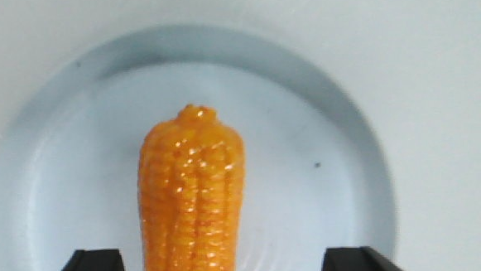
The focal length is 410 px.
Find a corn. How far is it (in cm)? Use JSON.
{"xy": [191, 162], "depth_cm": 13.8}
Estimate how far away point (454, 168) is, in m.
0.198
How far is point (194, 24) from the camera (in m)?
0.186
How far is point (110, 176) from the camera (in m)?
0.195
